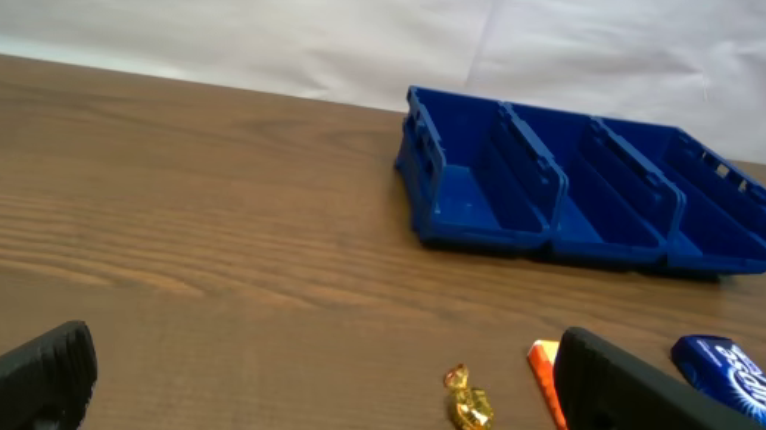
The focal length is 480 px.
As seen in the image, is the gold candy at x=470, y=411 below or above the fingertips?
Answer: Below.
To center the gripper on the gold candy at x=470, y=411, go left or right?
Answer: Right.
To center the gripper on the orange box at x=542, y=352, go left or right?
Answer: Right.
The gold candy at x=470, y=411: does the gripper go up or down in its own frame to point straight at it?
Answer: Down.
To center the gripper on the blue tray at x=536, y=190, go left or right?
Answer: Right.
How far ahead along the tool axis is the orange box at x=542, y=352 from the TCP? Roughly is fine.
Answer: About 0.17 m.
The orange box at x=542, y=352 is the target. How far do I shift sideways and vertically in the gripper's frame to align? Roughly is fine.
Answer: 0.14 m right, 0.17 m down.
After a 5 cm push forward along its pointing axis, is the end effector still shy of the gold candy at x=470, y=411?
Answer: Yes.
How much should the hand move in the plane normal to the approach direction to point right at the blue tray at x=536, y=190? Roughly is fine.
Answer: 0.16 m right, 0.10 m down.
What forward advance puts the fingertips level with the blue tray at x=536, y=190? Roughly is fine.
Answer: About 0.28 m.
